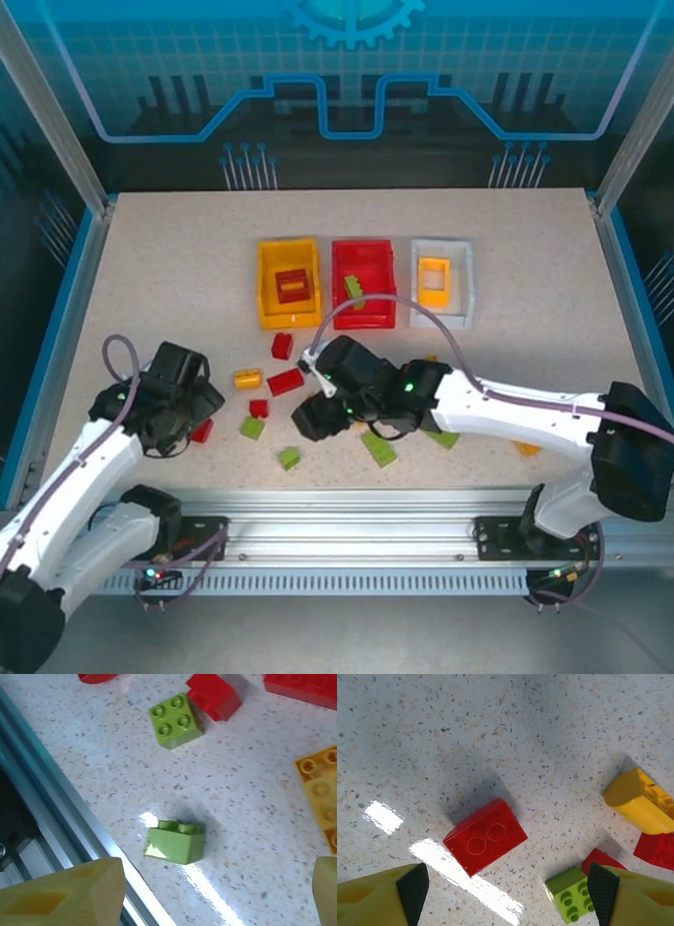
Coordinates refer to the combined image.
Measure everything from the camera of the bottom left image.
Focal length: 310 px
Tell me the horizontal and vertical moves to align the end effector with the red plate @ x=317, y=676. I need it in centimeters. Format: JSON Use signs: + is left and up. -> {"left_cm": -6.7, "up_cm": 3.1}
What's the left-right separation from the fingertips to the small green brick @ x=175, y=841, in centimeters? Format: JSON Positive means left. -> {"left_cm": 2.7}
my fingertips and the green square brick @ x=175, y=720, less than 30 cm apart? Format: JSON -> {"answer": true}
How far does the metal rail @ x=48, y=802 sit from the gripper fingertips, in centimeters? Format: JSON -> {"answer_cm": 23.5}
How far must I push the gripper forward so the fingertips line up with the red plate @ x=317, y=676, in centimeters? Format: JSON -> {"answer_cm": 14.1}
